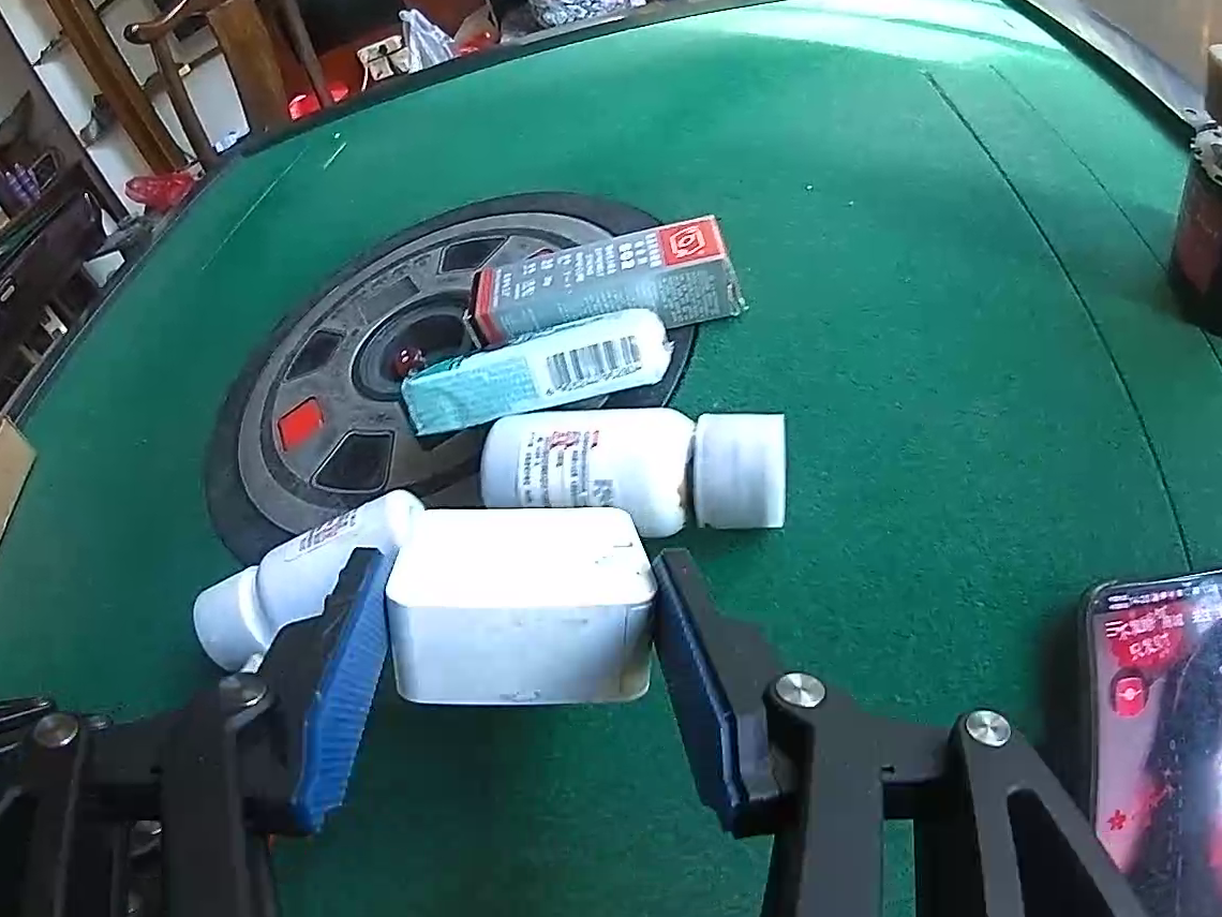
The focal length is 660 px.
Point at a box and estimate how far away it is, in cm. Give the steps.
Pixel: (679, 271)
Endpoints: (469, 319), (731, 263)
Apparent size = √((731 − 469)² + (319 − 263)²) = 268 px
Actual size ≈ 9.4 cm
Depth = focal length × actual size ÷ apparent size = 660 × 9.4 ÷ 268 = 23.1 cm
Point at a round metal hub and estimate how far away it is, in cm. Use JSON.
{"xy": [315, 435], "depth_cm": 27.2}
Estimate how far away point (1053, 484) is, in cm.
13.7
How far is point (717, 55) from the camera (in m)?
0.412
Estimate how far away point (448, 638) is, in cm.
11.0
